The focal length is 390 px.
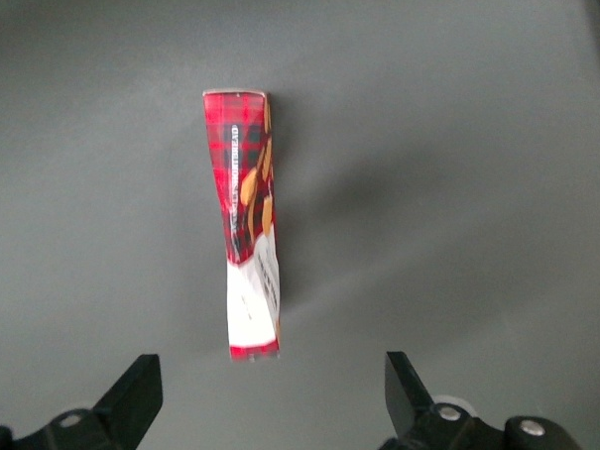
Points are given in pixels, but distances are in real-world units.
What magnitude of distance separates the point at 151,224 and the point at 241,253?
144 millimetres

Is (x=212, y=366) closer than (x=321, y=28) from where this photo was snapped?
No

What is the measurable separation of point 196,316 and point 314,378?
15.6 cm

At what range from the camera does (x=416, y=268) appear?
415 mm

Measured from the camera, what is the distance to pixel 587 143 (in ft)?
1.28

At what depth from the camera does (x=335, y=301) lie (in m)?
0.42

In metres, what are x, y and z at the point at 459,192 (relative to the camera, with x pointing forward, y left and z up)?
(0.394, -0.163, 0.033)

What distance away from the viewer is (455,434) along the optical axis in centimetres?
9.4

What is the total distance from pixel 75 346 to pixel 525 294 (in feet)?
1.65

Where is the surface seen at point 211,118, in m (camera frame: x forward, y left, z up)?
(0.253, 0.058, 0.070)

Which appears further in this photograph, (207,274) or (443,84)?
(207,274)

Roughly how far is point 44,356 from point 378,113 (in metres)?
0.43

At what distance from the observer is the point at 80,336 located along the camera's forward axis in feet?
1.32

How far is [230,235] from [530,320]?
38.1cm

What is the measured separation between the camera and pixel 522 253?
42.1cm

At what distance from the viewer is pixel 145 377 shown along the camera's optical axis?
132mm

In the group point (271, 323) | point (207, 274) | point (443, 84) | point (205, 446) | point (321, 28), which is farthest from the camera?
point (205, 446)

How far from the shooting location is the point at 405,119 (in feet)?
1.21

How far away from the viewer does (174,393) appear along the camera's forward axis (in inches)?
17.10

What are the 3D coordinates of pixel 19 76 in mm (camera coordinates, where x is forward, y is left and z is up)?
(327, 239, 126)

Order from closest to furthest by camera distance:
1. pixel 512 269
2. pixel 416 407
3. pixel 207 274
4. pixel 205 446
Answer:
pixel 416 407 → pixel 207 274 → pixel 512 269 → pixel 205 446

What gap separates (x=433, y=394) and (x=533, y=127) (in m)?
0.33

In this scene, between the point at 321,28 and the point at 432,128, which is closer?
the point at 321,28
